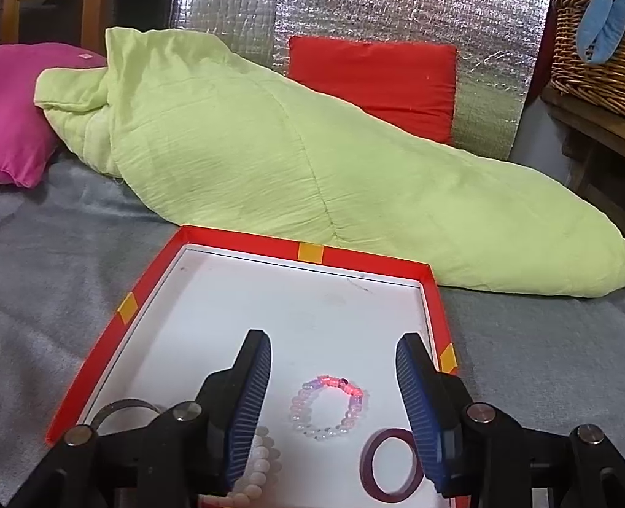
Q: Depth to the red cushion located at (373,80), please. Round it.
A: 32in
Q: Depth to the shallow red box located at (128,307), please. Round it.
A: 11in
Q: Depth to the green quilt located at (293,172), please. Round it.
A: 16in
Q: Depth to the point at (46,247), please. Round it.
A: 15in
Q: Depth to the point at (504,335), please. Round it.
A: 14in
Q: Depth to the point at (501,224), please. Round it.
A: 15in
